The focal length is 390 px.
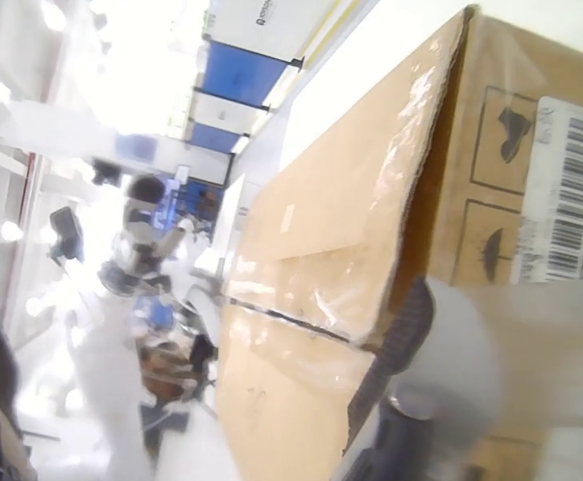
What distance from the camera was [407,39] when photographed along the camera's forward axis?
54.6 centimetres

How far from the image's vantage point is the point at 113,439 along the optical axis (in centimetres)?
53.9

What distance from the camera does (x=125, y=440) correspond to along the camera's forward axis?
1.801 feet

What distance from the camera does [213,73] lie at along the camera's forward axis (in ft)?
15.882

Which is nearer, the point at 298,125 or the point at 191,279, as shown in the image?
the point at 298,125

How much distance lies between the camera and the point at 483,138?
0.480ft

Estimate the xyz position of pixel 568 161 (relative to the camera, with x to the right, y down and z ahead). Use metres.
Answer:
(0.091, -0.025, 0.152)

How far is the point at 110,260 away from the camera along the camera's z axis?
502 mm

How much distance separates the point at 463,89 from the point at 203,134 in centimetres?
682.3

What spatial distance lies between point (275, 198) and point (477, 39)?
21.9 cm

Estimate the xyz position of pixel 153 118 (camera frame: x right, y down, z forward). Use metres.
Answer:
(-2.234, -1.999, 6.251)

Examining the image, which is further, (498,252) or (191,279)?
(191,279)

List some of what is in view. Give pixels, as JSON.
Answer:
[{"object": "box", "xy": [356, 219]}]

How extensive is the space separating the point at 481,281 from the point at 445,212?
0.025 meters

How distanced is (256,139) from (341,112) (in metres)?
5.300

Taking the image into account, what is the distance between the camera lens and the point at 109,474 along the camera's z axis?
0.528 m

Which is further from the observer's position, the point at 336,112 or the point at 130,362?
the point at 336,112

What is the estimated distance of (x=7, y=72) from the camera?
4.979 metres
